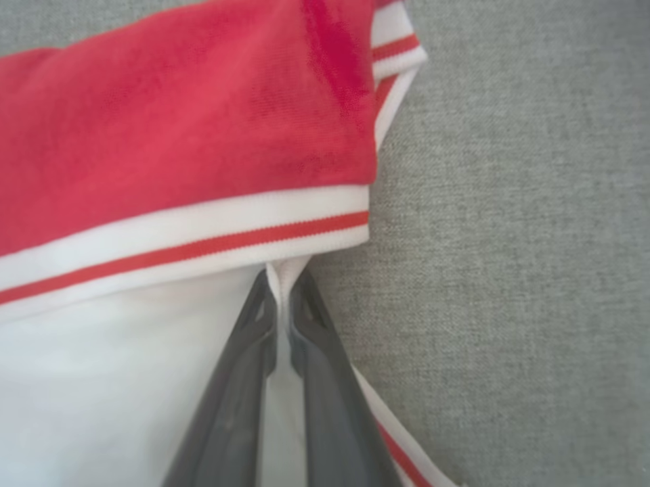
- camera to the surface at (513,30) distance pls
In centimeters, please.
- Approximately 10.5 cm.
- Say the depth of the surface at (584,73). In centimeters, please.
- The surface at (584,73) sits about 10.3 cm away.
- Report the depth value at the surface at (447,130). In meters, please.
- 0.100 m.
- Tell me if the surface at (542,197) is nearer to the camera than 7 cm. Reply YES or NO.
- NO
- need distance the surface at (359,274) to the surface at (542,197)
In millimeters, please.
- The distance is about 55 mm.
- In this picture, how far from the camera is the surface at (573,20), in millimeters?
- Looks like 106 mm.
